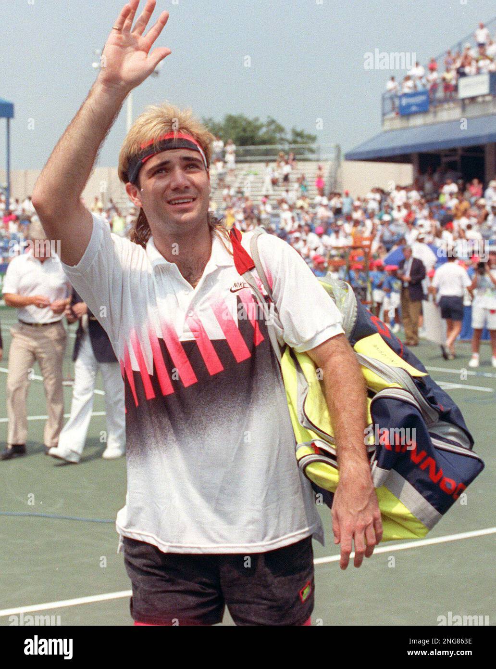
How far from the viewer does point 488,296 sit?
15672 mm

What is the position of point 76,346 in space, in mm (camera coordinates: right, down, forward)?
(-1722, 123, 9242)

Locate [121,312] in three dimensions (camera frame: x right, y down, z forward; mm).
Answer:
(-403, -70, 2930)

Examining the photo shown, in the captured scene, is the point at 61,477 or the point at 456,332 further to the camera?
the point at 456,332

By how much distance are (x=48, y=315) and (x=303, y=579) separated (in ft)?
21.9

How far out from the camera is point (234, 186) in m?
40.6

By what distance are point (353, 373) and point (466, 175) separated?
36265 mm

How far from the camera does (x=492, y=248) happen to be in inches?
623

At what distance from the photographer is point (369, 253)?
2219 cm

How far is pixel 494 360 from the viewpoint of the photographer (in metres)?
15.9

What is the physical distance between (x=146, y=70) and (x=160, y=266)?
2.06 ft

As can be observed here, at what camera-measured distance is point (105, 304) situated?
114 inches

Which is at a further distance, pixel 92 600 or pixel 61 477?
pixel 61 477

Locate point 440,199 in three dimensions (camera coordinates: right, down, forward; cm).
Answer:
(669, -470, 3195)

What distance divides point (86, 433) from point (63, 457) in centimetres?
41

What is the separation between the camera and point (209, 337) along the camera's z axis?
2840 millimetres

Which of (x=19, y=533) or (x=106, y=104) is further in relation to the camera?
(x=19, y=533)

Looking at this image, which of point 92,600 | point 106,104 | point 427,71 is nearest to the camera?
point 106,104

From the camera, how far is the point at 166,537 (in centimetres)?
284

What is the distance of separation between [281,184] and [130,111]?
7121 mm

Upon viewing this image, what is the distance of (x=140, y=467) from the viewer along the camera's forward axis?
9.58 ft

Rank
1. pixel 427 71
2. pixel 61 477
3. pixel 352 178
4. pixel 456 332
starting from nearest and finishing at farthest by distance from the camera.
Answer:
1. pixel 61 477
2. pixel 456 332
3. pixel 427 71
4. pixel 352 178

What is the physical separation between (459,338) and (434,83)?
19736mm
